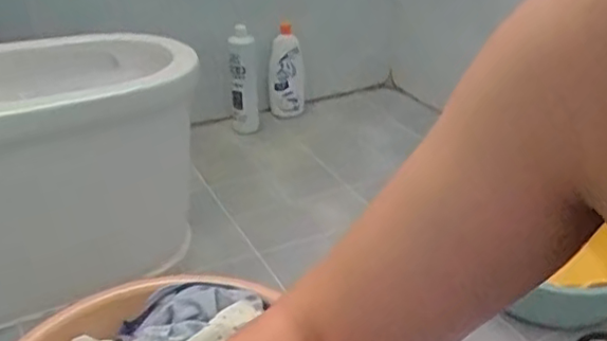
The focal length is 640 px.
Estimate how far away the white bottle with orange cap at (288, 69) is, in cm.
192.3
